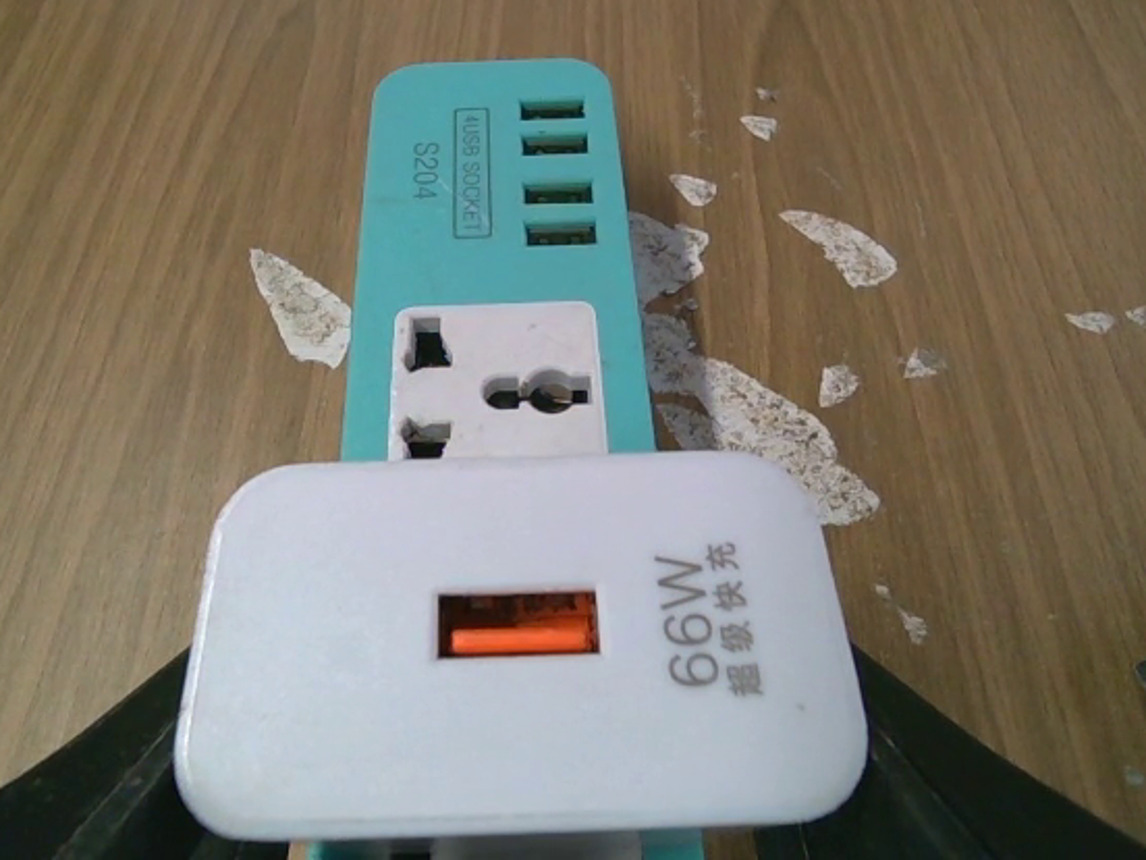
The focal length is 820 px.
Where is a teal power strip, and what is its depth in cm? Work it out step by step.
Pixel: (497, 204)
Opposite edges: (358, 263), (630, 254)
Size in pixels = √((630 - 358)² + (263 - 254)²) = 272 px
Real size ≈ 4.8 cm
Distance from the camera = focal length × real size / size in pixels = 820 × 4.8 / 272 = 14.5 cm
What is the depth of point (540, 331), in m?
0.13
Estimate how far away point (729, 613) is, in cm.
6.2
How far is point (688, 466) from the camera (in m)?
0.07
